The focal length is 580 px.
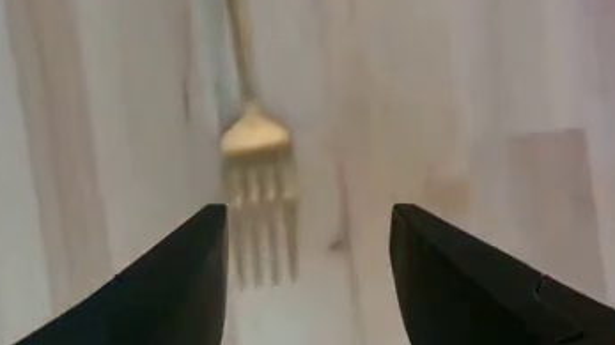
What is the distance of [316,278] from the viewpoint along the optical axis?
8.42 inches

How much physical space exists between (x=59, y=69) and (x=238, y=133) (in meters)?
0.07

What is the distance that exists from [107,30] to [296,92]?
74 millimetres

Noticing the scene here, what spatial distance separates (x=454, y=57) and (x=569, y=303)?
0.15 metres

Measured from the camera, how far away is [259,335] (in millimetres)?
215

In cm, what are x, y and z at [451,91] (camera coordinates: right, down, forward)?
(5.1, -2.9, 20.9)

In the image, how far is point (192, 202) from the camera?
212 mm

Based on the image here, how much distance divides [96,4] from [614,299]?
216 millimetres

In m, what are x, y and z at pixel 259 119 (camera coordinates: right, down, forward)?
(-0.018, -0.020, 0.208)

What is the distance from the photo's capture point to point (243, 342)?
0.707ft

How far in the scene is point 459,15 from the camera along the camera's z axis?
207 millimetres

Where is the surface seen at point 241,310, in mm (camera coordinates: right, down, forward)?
(-24, 50, 215)

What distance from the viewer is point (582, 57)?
20.8 centimetres

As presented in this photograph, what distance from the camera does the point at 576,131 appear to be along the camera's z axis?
0.689 feet

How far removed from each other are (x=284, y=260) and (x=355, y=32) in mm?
87

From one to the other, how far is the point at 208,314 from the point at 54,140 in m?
0.15

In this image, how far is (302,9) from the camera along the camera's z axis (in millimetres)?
206

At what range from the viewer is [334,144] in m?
0.21
